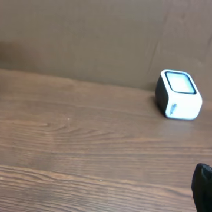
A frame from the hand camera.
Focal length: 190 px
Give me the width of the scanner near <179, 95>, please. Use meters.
Around 0.120 m across.
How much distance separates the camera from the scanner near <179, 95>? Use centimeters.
It's roughly 46.6 cm from the lens.
